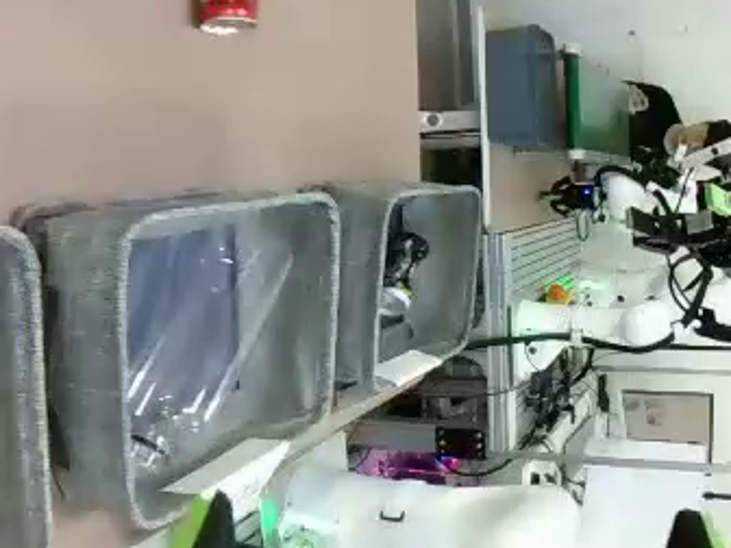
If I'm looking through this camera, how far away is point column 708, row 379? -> 2.70 metres
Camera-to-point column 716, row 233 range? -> 0.73 metres
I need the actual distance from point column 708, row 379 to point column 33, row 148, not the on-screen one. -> 2.67 metres
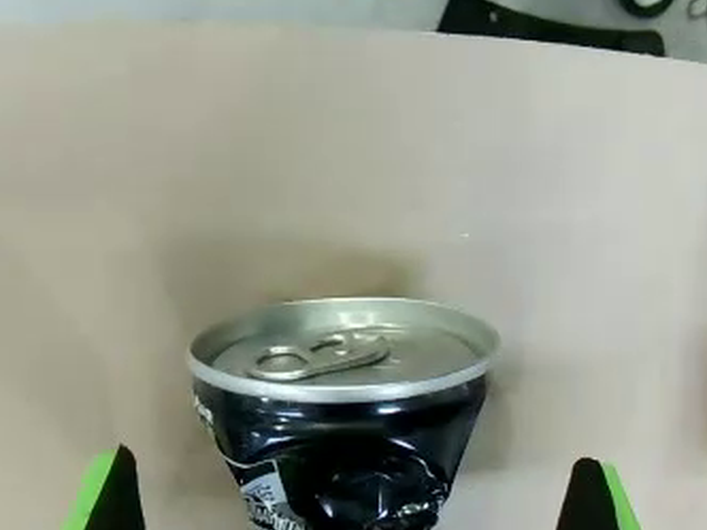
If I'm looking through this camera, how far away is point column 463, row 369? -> 0.12 metres
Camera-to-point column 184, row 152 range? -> 0.14 metres
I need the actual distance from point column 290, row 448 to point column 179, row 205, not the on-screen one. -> 0.06 metres
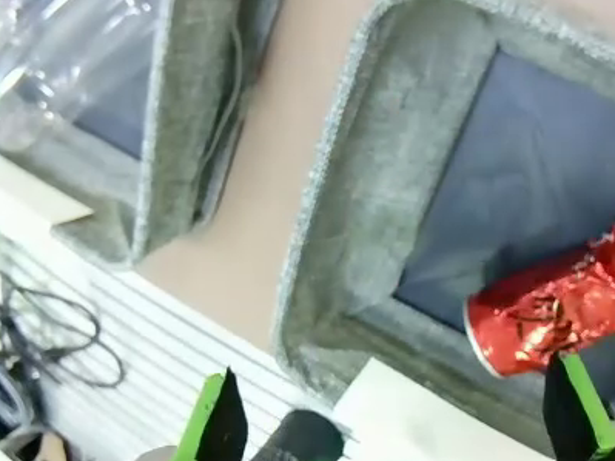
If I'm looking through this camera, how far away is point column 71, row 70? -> 0.41 metres
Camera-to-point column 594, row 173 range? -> 0.27 metres
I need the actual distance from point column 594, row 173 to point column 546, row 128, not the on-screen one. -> 0.04 metres
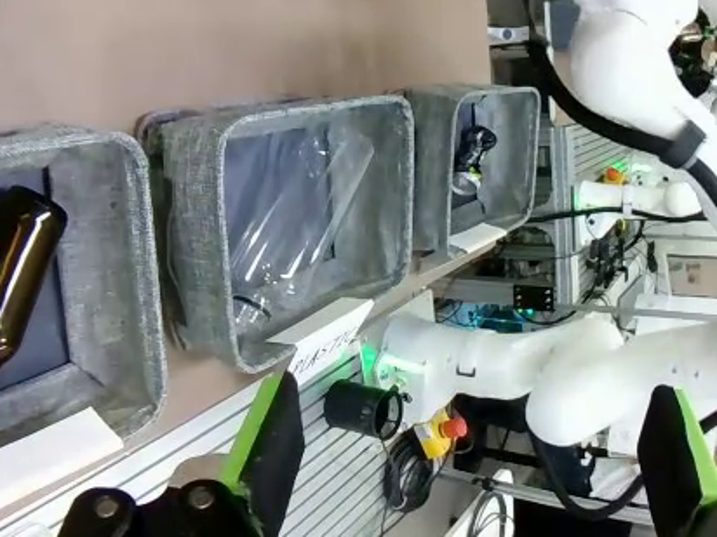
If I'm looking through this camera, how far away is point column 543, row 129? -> 1.91 metres
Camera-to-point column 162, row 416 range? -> 0.58 metres
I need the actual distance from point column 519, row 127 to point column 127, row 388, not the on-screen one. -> 0.74 metres
